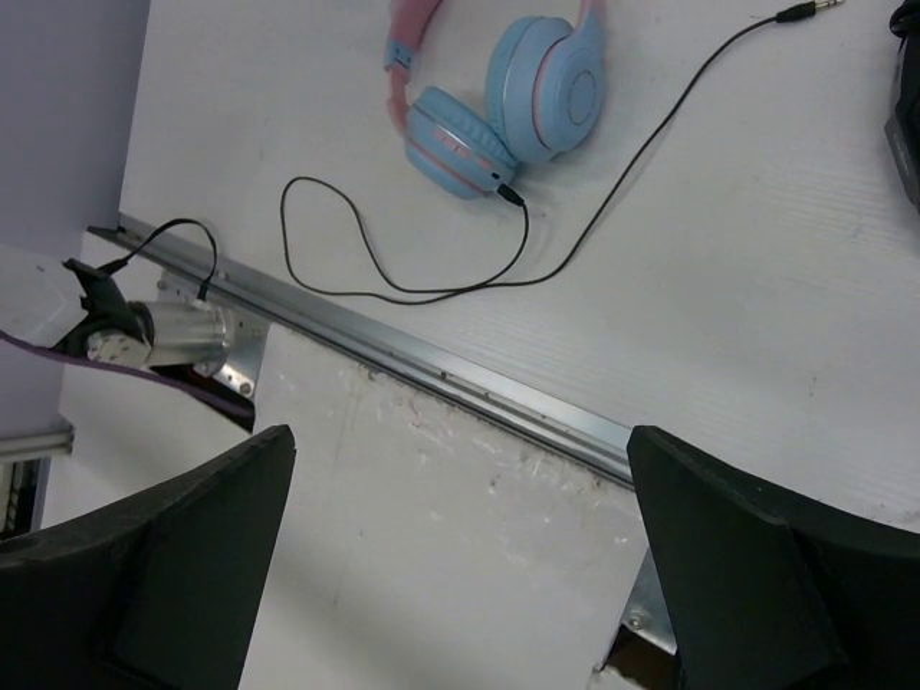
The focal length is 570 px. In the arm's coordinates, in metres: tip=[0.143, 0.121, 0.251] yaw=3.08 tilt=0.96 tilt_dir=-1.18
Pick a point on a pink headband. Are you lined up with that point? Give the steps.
Pink headband: at (413, 35)
Spot straight below the gripper: (675, 378)
Gap right in the image ≈ -0.201 m
Gap up in the image ≈ 0.279 m
Image right, in the arm's axes = (cos(yaw), sin(yaw)) = (cos(3.08), sin(3.08)) = (-0.998, 0.062)
Image up, in the arm's axes = (-sin(yaw), cos(yaw)) = (-0.062, -0.998)
Move = gap right × image right + gap up × image up = -0.201 × (-0.998, 0.062) + 0.279 × (-0.062, -0.998) = (0.183, -0.291) m
New position = tip + move = (0.143, 0.121) + (0.183, -0.291) = (0.326, -0.170) m
Length of the move = √(0.183² + (-0.291)²) = 0.344 m
Lined up (within 0.02 m)? 0.344 ≥ 0.02, so no
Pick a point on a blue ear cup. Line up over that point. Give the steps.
Blue ear cup: at (454, 150)
Spot straight below the gripper: (675, 378)
Gap right in the image ≈ -0.125 m
Gap up in the image ≈ 0.154 m
Image right, in the arm's axes = (cos(yaw), sin(yaw)) = (cos(3.08), sin(3.08)) = (-0.998, 0.062)
Image up, in the arm's axes = (-sin(yaw), cos(yaw)) = (-0.062, -0.998)
Move = gap right × image right + gap up × image up = -0.125 × (-0.998, 0.062) + 0.154 × (-0.062, -0.998) = (0.115, -0.161) m
New position = tip + move = (0.143, 0.121) + (0.115, -0.161) = (0.258, -0.040) m
Length of the move = √(0.115² + (-0.161)²) = 0.198 m
Already lined up (within 0.02 m)? 0.198 ≥ 0.02, so no
